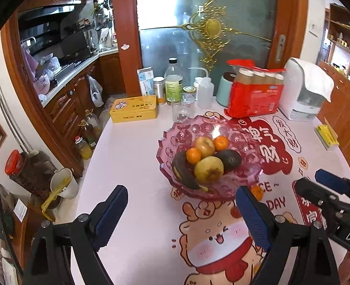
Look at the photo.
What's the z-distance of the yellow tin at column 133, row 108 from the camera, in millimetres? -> About 538 millimetres.
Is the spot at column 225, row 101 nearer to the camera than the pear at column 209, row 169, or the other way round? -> The pear at column 209, row 169.
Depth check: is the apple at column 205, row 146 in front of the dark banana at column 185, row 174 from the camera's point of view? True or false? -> False.
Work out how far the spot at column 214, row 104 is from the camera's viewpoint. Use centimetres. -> About 63.4 centimetres.
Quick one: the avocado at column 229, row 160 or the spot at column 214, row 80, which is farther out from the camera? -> The spot at column 214, row 80.
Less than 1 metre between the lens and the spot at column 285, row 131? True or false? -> True.
